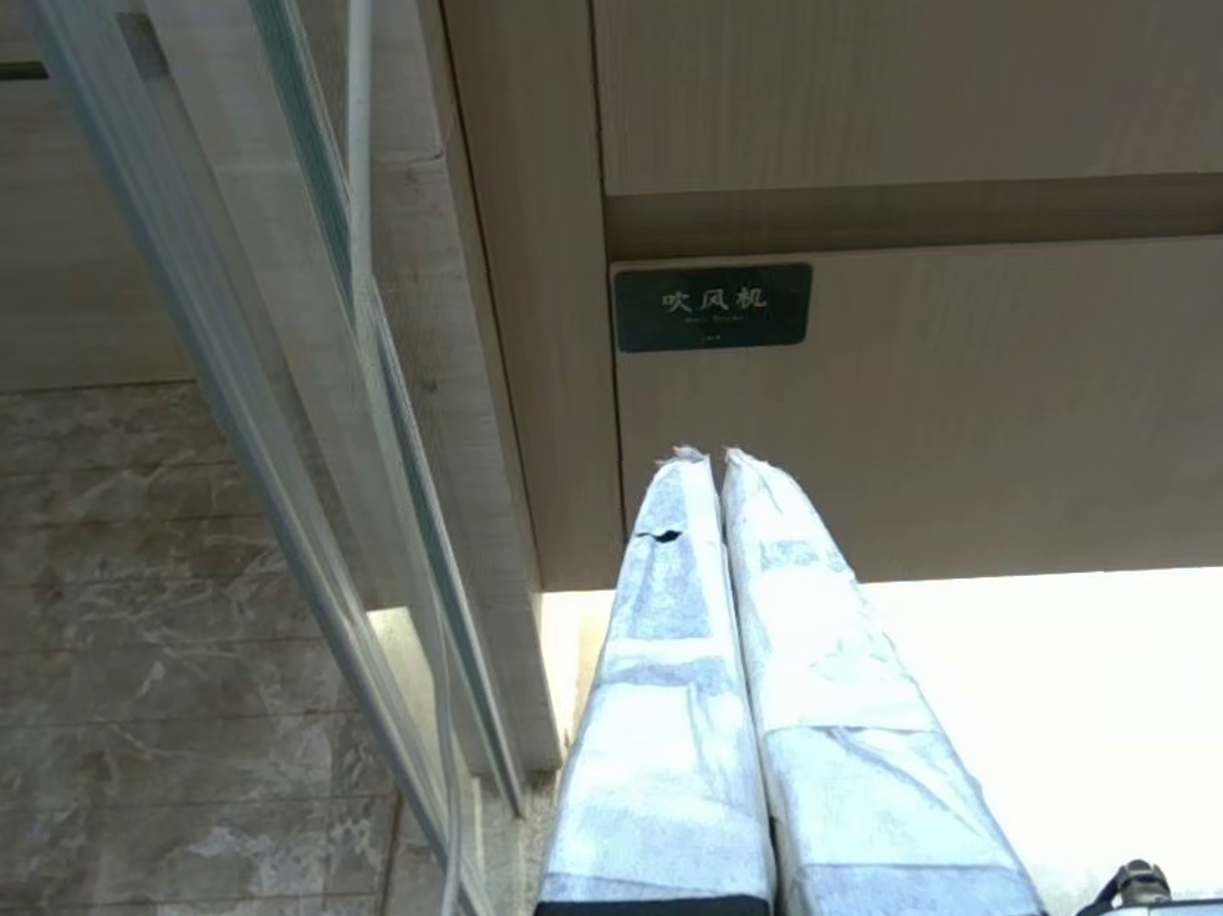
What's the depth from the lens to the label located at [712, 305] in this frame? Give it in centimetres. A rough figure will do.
49 centimetres
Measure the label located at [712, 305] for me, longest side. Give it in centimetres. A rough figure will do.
10 centimetres
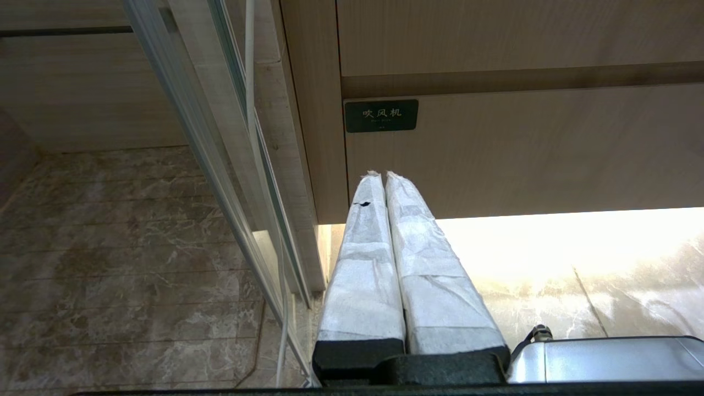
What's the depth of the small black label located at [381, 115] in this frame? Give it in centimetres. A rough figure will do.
49 centimetres
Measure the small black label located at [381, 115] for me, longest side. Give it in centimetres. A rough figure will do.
10 centimetres
